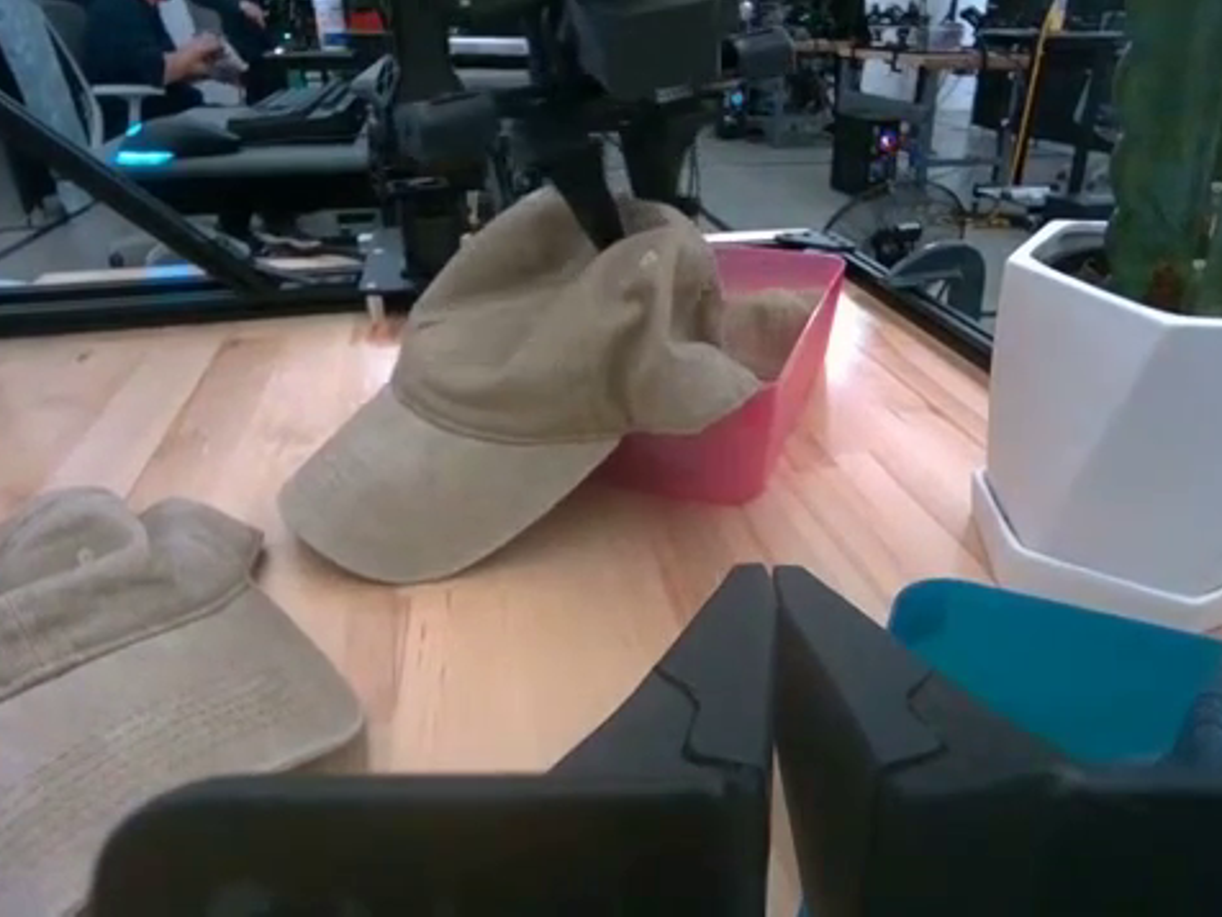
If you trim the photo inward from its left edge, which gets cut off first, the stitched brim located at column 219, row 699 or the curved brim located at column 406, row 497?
the stitched brim
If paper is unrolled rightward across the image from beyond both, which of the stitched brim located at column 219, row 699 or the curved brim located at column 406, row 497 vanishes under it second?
the curved brim
